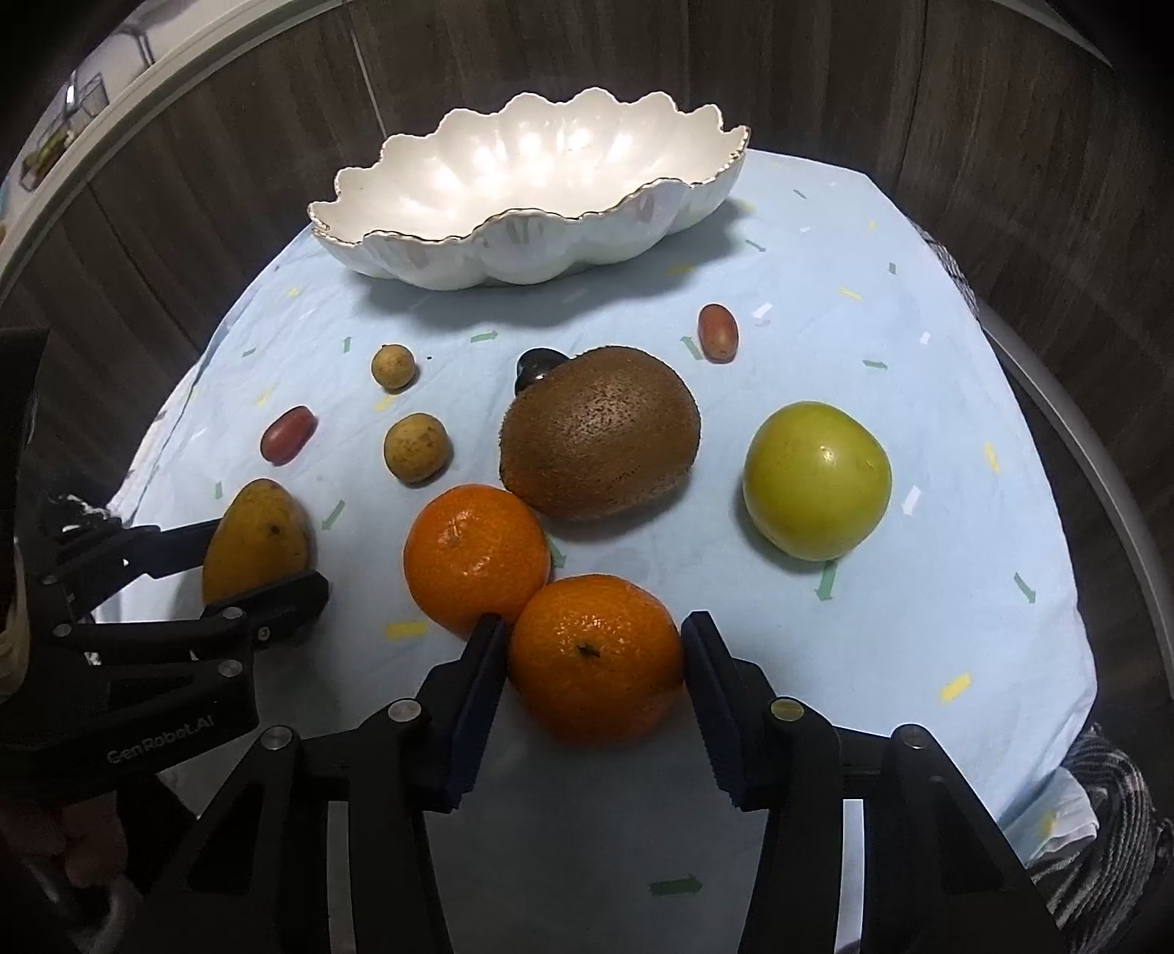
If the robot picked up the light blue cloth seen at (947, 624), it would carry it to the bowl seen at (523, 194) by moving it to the left in the frame.
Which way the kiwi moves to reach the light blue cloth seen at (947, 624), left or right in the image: right.
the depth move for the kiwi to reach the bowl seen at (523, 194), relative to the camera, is farther
